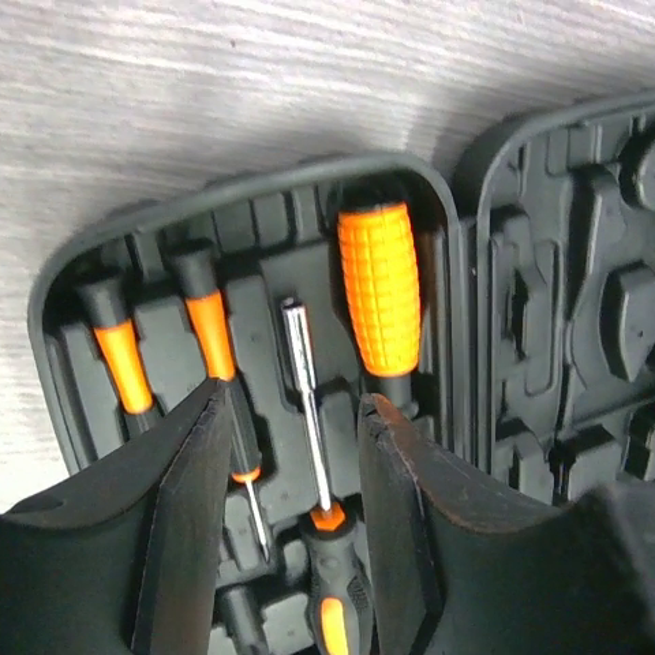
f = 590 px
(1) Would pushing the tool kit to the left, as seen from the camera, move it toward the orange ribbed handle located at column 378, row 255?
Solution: yes
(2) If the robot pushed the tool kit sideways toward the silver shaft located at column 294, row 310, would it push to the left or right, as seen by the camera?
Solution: left
